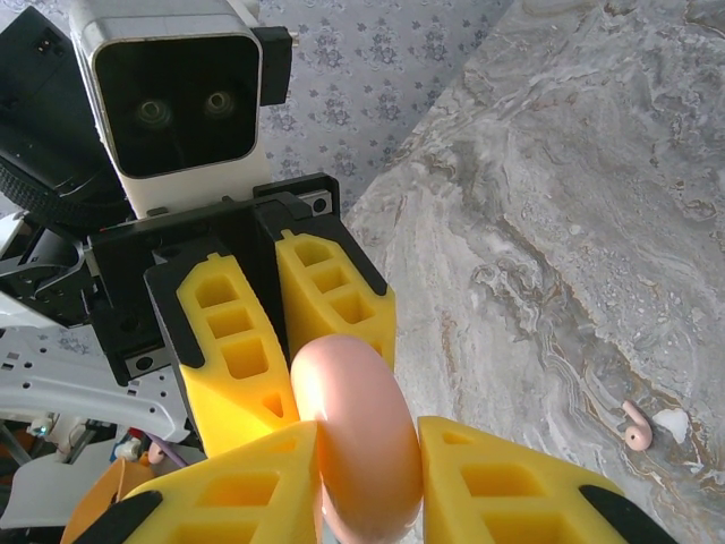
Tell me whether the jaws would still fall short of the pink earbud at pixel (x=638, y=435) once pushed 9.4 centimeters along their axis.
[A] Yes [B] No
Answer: A
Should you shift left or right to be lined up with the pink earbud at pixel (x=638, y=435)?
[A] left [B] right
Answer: B
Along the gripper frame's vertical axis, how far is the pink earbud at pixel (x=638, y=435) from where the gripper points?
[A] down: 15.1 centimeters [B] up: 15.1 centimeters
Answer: A
